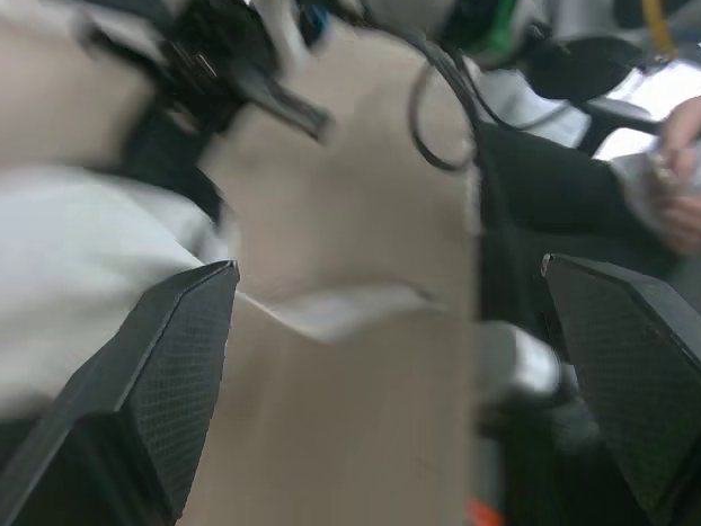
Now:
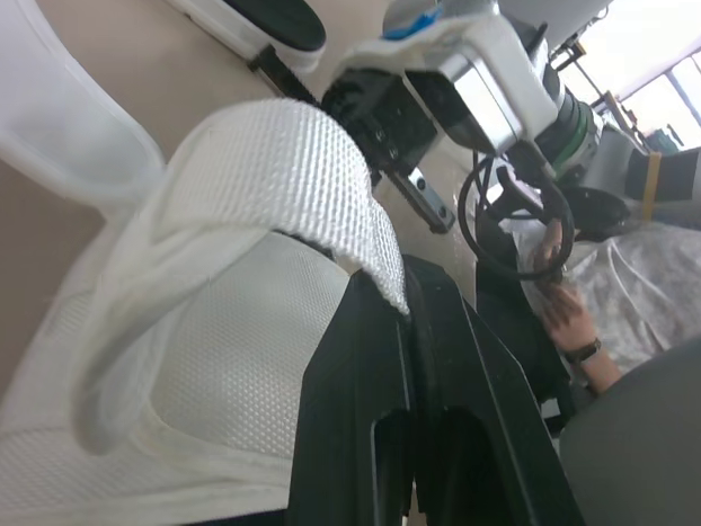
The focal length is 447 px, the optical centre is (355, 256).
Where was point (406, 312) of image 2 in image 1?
moved
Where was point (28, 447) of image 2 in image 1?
out of view
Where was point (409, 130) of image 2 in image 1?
[227, 36]
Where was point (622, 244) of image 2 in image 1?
out of view
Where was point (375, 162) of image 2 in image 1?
[213, 86]
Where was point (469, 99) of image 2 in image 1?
out of view
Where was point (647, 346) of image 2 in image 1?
out of view
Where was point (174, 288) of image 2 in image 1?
moved
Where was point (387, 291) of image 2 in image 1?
moved
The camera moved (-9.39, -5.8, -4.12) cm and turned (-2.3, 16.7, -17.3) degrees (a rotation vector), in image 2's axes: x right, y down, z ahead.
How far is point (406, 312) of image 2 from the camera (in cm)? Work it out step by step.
Same point in image 1: it moved, so can't triangulate
Depth ~ 7.1 cm
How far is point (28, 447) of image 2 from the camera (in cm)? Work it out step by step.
Same point in image 1: out of view, so can't triangulate
Depth ~ 10.4 cm
